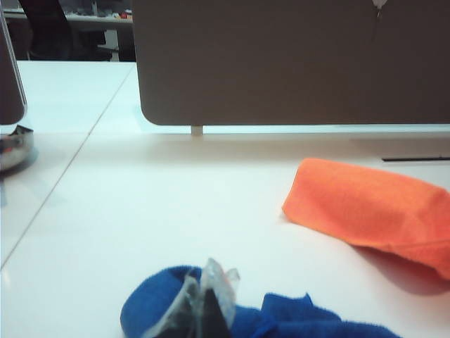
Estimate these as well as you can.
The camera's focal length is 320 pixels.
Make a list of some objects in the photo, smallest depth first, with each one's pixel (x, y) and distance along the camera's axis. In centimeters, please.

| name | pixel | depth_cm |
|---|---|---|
| orange cloth | [408, 217] | 30.9 |
| black office chair | [53, 39] | 269.3 |

